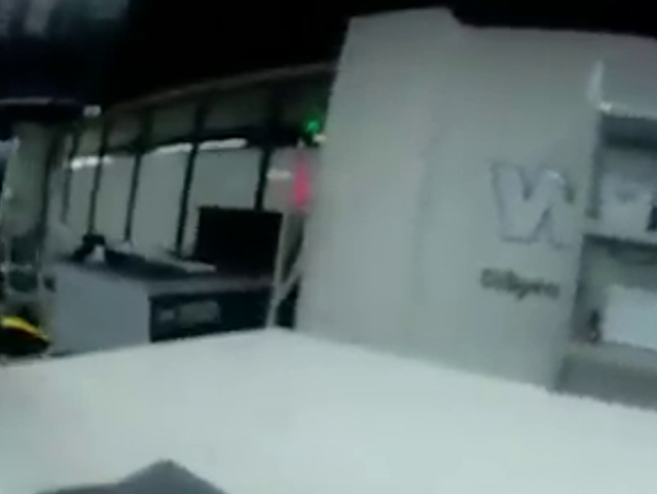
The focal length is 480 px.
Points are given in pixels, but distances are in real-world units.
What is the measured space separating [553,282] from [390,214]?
3.463 ft

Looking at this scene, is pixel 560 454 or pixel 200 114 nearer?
pixel 560 454

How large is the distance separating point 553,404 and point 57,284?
299.4cm

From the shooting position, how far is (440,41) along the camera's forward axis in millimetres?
2872

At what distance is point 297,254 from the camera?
321.9 centimetres

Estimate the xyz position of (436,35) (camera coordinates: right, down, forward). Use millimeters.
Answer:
(634, -1414, 2896)

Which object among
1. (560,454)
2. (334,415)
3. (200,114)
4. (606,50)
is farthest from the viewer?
(200,114)

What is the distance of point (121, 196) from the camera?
5013 mm

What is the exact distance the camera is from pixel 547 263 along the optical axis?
2.42m

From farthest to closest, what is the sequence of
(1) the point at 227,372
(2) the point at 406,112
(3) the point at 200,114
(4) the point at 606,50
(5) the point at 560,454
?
1. (3) the point at 200,114
2. (2) the point at 406,112
3. (4) the point at 606,50
4. (1) the point at 227,372
5. (5) the point at 560,454

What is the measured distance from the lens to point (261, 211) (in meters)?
3.62

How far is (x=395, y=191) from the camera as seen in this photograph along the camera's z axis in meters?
2.92

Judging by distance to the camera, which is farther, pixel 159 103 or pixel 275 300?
pixel 159 103

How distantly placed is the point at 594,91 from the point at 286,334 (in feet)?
7.31

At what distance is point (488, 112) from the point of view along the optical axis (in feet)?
8.73

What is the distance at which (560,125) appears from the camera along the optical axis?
243.0 cm

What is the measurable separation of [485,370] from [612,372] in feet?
2.43

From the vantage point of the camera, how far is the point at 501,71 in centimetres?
264.4

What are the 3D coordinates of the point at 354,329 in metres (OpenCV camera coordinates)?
(0.160, 0.513, 2.955)

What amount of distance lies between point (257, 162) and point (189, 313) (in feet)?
6.15

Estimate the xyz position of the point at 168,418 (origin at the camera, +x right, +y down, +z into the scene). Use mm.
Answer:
(-228, 222, 605)

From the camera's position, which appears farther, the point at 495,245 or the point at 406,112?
the point at 406,112

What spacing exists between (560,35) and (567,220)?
121.4 cm
